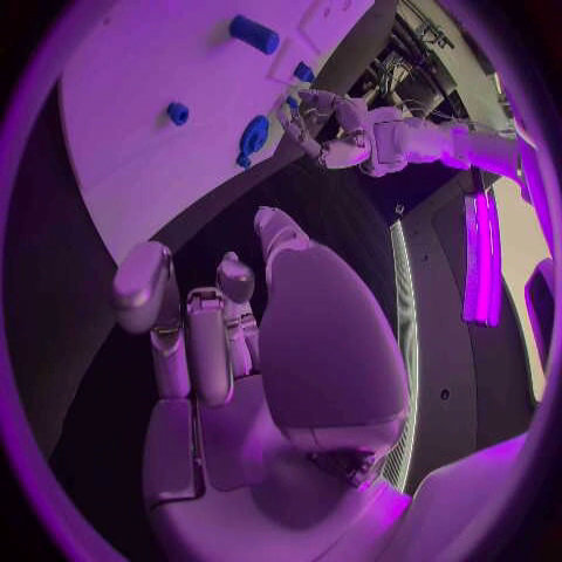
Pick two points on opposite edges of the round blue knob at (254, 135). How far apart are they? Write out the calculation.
Real size ≈ 7.9 cm
Endpoints: (238, 164), (266, 117)
Size in pixels = √((266 − 238)² + (164 − 117)²) = 55 px
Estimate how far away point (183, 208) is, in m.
0.198
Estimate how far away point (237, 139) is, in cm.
19.5
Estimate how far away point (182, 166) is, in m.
0.141
